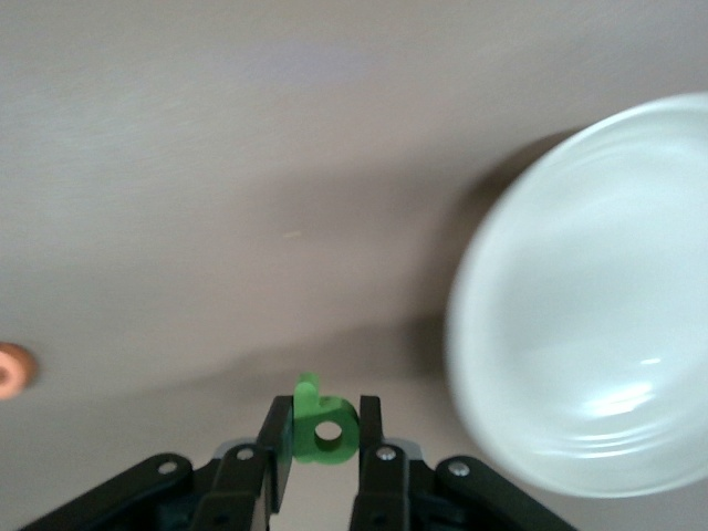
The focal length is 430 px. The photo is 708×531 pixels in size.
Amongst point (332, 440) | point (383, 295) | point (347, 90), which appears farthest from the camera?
point (383, 295)

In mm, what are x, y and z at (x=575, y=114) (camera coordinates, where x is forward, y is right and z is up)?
(198, 102, 71)

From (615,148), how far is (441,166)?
7.7 centimetres

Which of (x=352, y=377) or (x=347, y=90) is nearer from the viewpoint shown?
(x=347, y=90)

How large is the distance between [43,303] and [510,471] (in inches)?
10.09

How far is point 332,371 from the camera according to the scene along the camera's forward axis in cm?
21.7

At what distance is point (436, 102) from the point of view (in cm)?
19.1

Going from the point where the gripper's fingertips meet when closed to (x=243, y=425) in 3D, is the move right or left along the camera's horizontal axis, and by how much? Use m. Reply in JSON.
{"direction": "left", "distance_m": 0.048}

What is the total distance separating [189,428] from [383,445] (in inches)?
5.45

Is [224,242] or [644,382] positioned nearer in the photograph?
[224,242]

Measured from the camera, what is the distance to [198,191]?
191mm

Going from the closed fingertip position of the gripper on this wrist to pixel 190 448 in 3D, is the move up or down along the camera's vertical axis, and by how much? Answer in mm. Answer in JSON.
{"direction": "down", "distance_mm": 34}

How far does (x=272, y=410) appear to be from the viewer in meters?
0.146

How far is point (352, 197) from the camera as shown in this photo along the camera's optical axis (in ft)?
0.648

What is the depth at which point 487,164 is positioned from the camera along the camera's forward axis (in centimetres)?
19.9

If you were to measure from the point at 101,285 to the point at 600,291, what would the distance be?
0.794 feet

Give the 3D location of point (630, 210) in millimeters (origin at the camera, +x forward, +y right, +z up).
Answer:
(205, 132, 27)

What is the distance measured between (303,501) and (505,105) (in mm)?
229

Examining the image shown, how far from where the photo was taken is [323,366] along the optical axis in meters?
0.216

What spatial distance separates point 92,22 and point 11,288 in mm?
122

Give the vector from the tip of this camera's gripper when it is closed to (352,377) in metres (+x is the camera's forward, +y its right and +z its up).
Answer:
(0.055, 0.009, 0.003)

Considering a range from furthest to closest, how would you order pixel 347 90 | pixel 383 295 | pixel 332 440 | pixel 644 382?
pixel 644 382 > pixel 383 295 > pixel 347 90 > pixel 332 440

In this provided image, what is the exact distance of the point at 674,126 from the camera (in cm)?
18.6

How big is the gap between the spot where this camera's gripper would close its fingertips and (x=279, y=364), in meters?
0.058

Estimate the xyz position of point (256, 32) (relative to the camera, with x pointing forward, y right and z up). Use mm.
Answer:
(178, -42, 98)

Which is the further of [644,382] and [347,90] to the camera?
[644,382]

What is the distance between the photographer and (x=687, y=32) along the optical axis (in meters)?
0.194
